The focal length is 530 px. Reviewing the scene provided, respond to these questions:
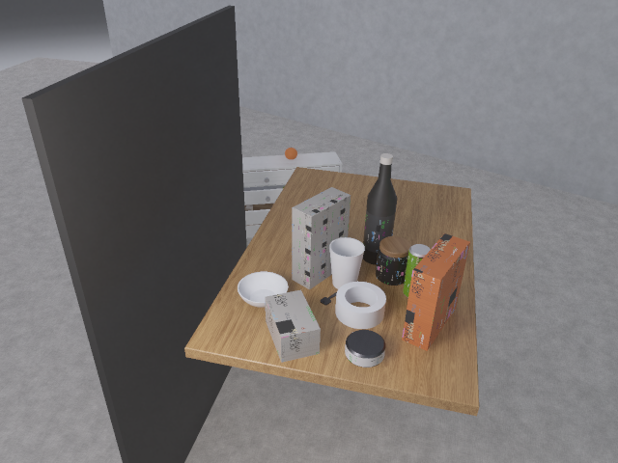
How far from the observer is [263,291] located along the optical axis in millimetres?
1300

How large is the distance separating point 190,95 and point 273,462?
1267 mm

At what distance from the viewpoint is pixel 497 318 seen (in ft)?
8.233

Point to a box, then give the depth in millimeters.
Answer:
(292,325), 1098 millimeters

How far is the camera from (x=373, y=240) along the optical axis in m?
1.375

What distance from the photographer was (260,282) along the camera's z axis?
131.3cm

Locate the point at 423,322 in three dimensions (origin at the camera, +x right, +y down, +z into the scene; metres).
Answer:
(0.242, 0.193, 1.115)

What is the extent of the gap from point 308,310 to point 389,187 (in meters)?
0.384

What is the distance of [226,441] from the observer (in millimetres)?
1915

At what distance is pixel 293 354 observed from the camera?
1.107 metres

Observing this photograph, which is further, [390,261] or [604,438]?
[604,438]

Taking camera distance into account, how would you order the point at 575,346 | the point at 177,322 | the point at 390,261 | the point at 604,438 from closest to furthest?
the point at 390,261
the point at 177,322
the point at 604,438
the point at 575,346

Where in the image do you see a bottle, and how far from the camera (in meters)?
[379, 210], 1.323 meters

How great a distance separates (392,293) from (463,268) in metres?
0.200

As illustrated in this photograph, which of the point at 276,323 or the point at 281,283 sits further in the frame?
the point at 281,283

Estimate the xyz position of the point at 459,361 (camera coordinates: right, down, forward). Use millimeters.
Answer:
(320, 277, 1123)

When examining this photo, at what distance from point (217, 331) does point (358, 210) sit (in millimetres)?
662

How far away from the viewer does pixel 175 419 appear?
169.9 cm

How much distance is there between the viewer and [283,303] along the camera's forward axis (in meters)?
1.158
